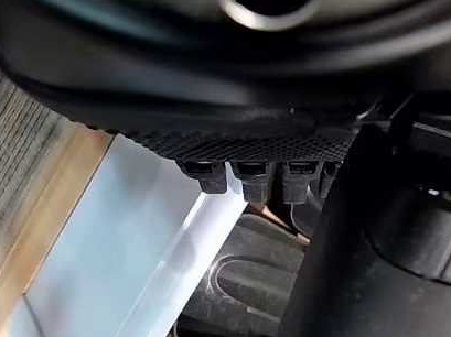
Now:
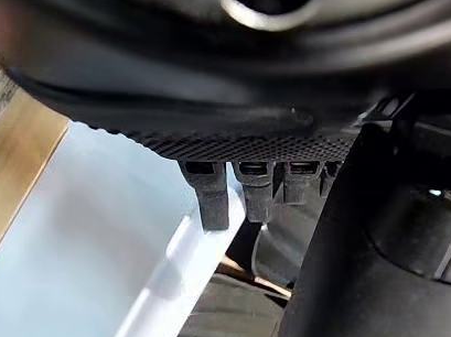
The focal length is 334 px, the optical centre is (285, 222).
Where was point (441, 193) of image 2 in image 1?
on the gripper
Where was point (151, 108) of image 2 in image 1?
on the gripper
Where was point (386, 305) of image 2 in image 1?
on the gripper
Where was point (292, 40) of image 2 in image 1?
on the gripper
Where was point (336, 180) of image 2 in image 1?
on the gripper
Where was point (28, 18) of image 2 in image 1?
on the gripper
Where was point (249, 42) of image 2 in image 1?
on the gripper
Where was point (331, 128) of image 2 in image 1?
on the gripper
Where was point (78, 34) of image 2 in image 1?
on the gripper
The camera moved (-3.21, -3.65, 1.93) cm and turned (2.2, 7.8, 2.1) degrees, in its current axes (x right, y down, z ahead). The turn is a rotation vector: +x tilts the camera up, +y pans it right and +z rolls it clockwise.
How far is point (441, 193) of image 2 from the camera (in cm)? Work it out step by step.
Match in image 1: it moves with the camera, so can't triangulate
Estimated depth ≈ 5.9 cm
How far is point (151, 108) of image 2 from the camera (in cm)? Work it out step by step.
Match in image 1: it moves with the camera, so can't triangulate
Estimated depth ≈ 5.8 cm
